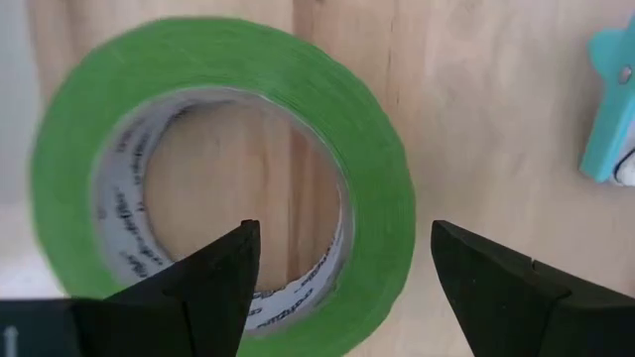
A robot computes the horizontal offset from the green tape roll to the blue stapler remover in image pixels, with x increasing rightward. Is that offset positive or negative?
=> positive
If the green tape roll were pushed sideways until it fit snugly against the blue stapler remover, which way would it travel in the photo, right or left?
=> right
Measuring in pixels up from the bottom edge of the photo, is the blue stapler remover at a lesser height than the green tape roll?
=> yes
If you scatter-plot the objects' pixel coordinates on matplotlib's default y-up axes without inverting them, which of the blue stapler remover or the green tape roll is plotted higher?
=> the blue stapler remover
